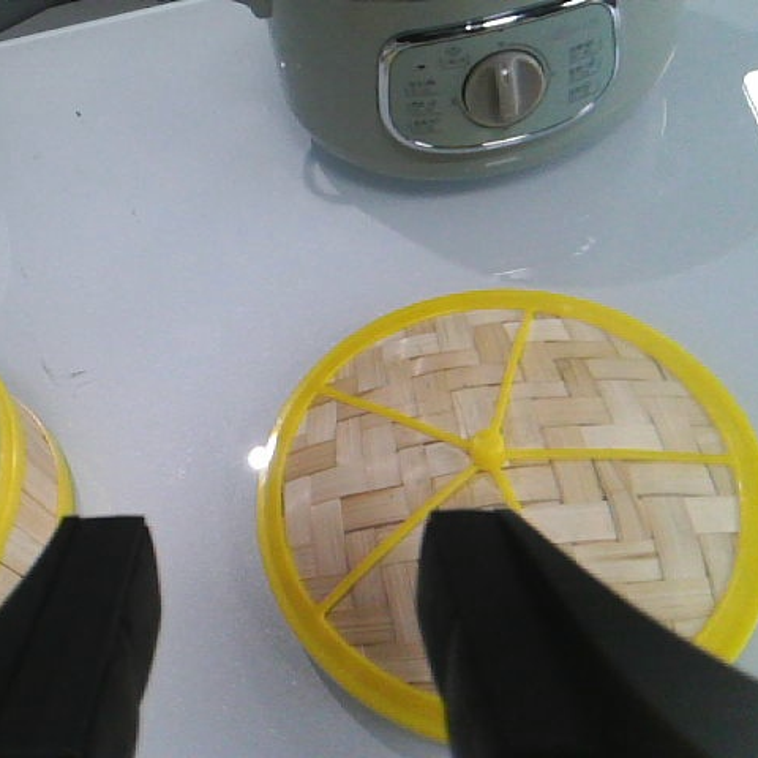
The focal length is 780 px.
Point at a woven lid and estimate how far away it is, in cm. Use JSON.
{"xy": [545, 406], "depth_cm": 35.0}
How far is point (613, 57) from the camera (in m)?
0.399
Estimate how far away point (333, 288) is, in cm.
46.8
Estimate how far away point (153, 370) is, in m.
0.466
